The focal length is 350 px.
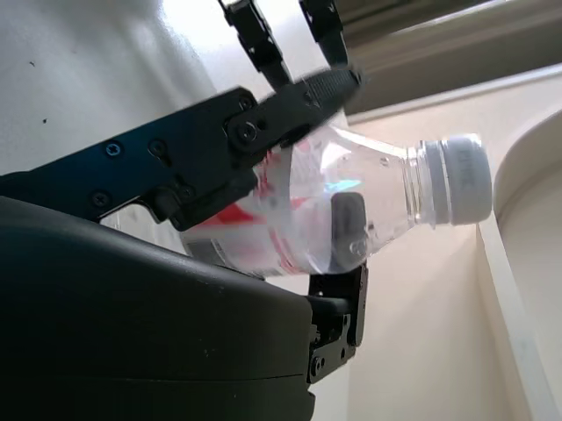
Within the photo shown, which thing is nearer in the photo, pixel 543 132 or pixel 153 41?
pixel 153 41

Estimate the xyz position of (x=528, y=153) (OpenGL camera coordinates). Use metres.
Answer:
(0.577, 0.140, -0.821)

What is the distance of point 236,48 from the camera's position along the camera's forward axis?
339 millimetres

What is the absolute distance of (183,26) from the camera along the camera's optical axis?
25.8 centimetres

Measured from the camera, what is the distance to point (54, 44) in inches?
6.32

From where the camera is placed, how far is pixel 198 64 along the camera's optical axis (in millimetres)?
273

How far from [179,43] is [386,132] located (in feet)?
2.818

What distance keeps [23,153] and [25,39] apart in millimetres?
51

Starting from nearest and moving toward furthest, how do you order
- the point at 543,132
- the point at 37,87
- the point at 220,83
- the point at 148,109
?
the point at 37,87 → the point at 148,109 → the point at 220,83 → the point at 543,132

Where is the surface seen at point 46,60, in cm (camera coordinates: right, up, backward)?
(-11.0, 6.8, -15.5)

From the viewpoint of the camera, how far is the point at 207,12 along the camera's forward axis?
290 millimetres

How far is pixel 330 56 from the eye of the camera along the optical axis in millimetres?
278

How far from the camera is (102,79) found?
184 millimetres

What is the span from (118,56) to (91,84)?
0.030 metres

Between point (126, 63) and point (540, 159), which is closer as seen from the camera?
point (126, 63)

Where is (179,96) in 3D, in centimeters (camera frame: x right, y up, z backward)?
(-7.8, 8.3, -24.7)

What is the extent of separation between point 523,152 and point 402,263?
391 millimetres

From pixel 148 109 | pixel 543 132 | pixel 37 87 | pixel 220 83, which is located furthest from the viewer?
pixel 543 132

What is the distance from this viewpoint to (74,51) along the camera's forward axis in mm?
169

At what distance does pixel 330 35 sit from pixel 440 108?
868 mm

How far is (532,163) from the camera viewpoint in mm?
845

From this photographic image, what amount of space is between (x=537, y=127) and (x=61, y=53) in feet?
3.036

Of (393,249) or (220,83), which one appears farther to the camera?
(393,249)
